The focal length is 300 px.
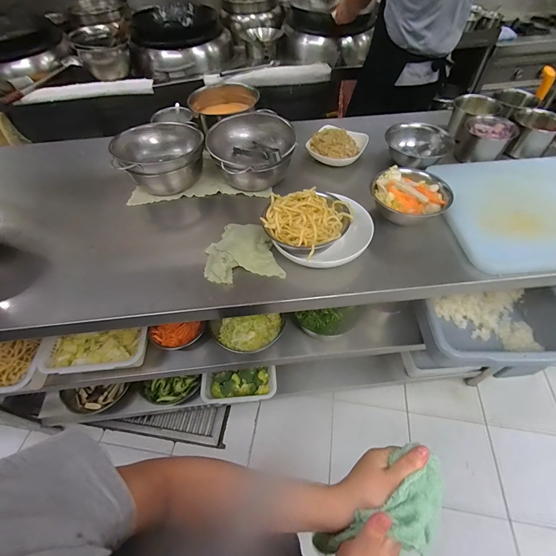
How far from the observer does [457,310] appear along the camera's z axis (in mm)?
937

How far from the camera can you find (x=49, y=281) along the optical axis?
2.304 ft

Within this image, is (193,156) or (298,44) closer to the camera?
(193,156)

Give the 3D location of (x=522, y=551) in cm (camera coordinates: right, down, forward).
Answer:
(87.5, 97.8, 108.0)

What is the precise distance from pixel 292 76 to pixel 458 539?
202.2 centimetres

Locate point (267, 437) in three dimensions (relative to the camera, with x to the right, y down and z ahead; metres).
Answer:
(-0.044, 0.656, 1.239)

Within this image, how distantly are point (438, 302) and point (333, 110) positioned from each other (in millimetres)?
1191

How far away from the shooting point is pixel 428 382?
1322 millimetres

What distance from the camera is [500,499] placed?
1.09m

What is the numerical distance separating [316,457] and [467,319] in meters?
0.79

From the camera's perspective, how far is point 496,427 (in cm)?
126.4

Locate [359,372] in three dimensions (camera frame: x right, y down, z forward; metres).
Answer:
(0.341, 0.395, 1.265)

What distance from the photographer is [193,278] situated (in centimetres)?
63.4

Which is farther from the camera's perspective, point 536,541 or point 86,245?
point 536,541

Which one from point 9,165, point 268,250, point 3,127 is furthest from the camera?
point 3,127

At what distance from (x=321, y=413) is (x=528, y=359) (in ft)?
2.58

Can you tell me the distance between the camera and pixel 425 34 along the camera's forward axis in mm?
1099

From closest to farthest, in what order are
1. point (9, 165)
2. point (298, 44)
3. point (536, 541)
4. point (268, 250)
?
point (268, 250)
point (9, 165)
point (536, 541)
point (298, 44)

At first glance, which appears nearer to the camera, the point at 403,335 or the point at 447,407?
the point at 403,335

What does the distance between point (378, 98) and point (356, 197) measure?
74.3cm

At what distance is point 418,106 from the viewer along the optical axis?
1.32 meters

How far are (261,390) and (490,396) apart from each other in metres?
1.03

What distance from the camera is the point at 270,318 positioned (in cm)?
91.1
